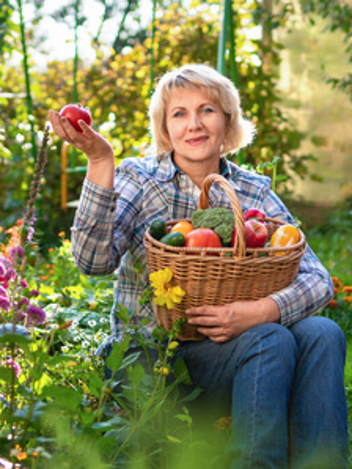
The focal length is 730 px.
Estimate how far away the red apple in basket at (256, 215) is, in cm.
184.0
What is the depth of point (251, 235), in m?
1.68
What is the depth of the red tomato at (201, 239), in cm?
160.0
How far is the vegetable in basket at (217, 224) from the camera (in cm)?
168.1
